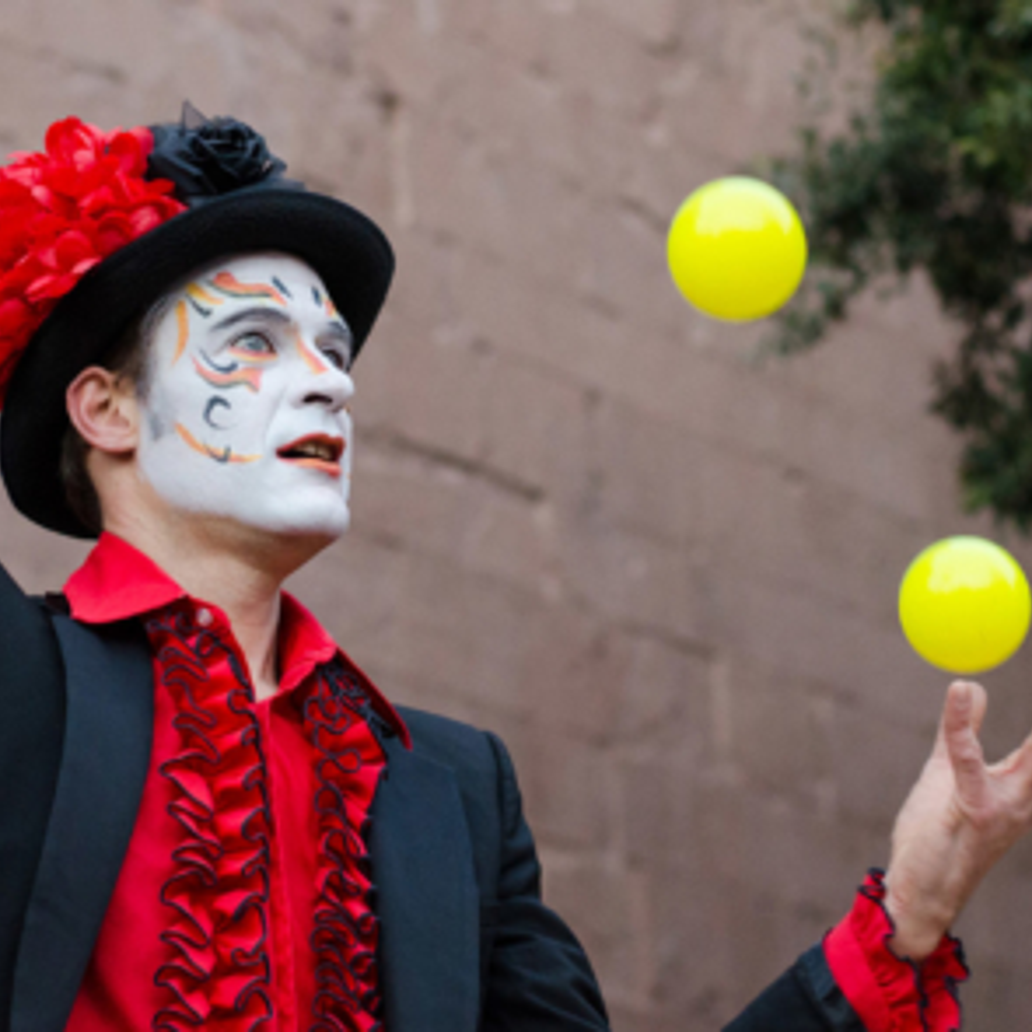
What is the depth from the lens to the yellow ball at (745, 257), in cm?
315.6
